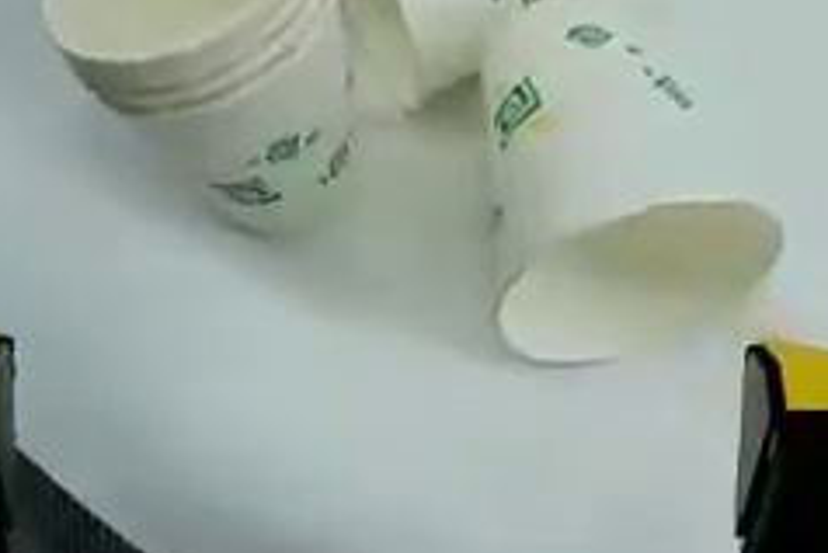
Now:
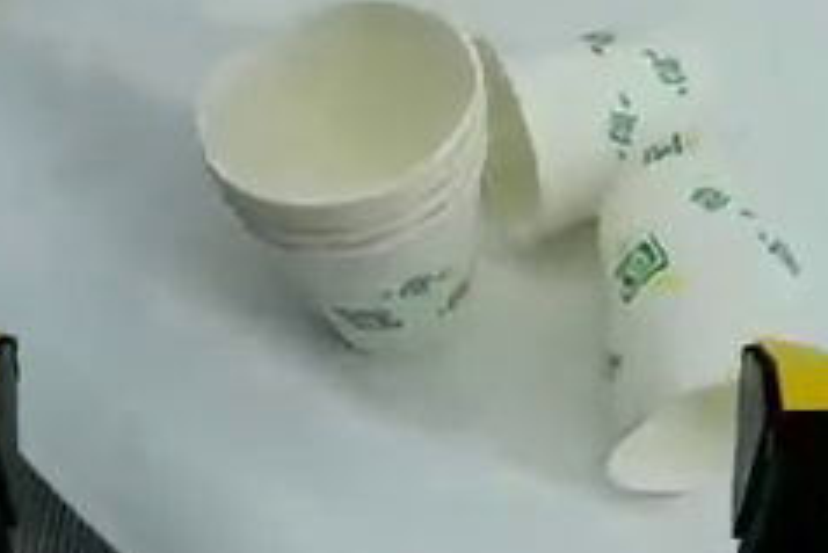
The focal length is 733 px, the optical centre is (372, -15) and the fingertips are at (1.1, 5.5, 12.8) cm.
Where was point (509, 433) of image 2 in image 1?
[401, 301]
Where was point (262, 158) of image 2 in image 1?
[103, 22]
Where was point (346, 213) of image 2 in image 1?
[183, 64]
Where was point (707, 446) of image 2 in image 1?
[603, 306]
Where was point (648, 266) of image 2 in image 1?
[522, 108]
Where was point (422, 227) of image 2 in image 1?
[270, 76]
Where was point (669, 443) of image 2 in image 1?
[558, 296]
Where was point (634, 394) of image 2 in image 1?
[518, 244]
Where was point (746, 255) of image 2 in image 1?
[631, 92]
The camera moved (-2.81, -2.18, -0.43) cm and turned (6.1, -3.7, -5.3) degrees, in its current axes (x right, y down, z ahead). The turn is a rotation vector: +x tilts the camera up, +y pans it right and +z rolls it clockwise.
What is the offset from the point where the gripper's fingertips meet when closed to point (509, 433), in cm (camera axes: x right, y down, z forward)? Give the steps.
In image 1: (401, 301)
Lens distortion: too large to triangulate
Depth ≈ 19.2 cm
Right of the camera ≈ 4.2 cm
Down from the camera ≈ 13.8 cm
From the fingertips = (right, down, depth) − fingertips = (4.2, 13.8, 19.2) − (1.1, 5.5, 12.8) = (3.1, 8.3, 6.4) cm
Between the fingers? no
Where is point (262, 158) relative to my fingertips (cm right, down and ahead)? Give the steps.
In image 1: (103, 22)
Lens distortion: too large to triangulate
Depth ≈ 17.3 cm
Right of the camera ≈ -2.7 cm
Down from the camera ≈ 4.2 cm
From the fingertips = (right, down, depth) − fingertips = (-2.7, 4.2, 17.3) − (1.1, 5.5, 12.8) = (-3.8, -1.3, 4.5) cm
Between the fingers? no
